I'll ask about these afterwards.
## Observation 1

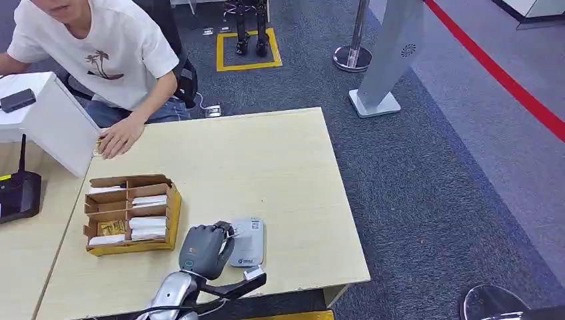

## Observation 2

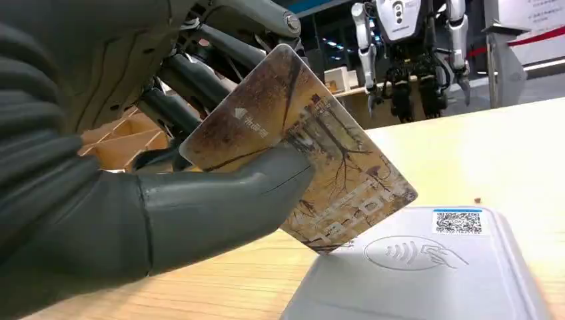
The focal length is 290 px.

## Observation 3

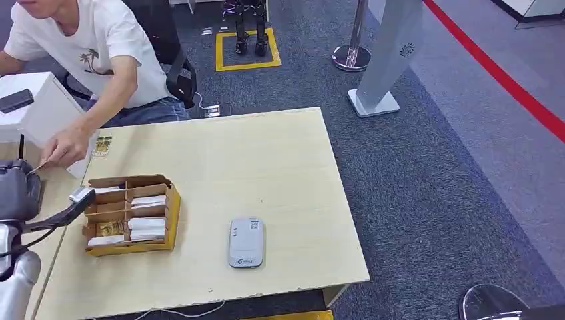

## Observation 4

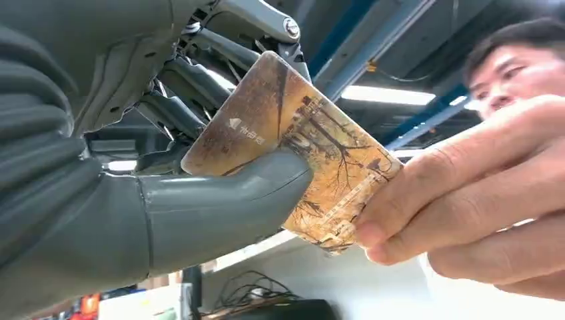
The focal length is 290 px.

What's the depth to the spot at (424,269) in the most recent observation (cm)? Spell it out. forty-three centimetres
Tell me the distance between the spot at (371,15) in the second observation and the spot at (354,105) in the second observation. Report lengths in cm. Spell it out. seventy-eight centimetres
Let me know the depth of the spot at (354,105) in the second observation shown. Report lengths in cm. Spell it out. two hundred fifty-five centimetres
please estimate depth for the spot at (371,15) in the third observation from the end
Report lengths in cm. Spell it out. one hundred ninety-seven centimetres
